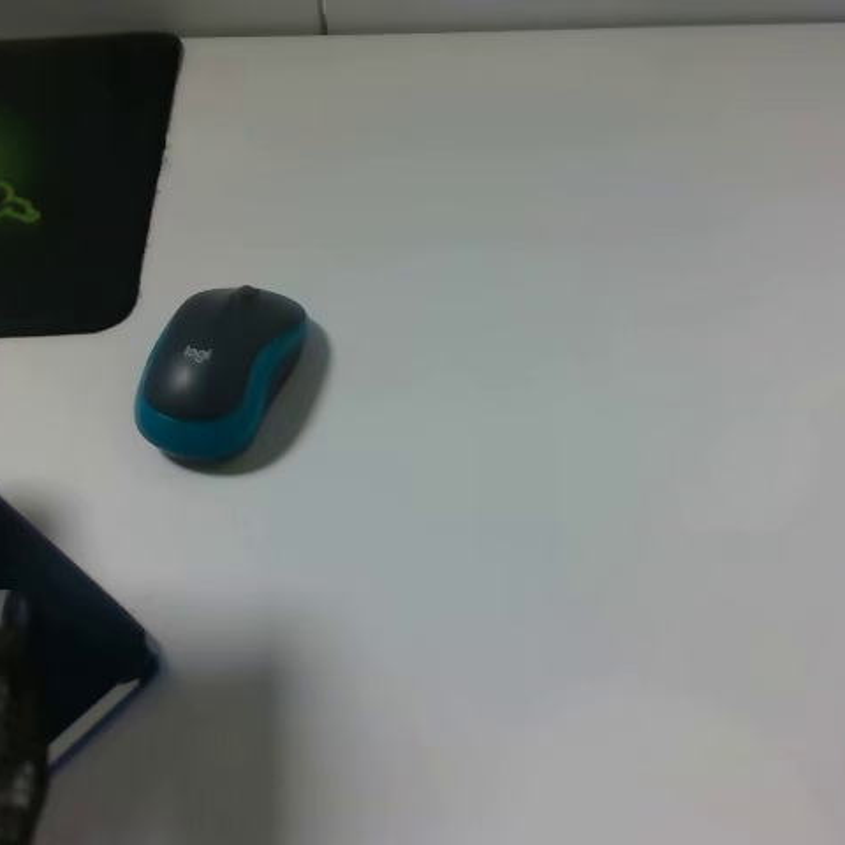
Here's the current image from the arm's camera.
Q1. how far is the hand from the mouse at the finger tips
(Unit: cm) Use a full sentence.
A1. The mouse lies roughly 33.0 centimeters from the fingertips.

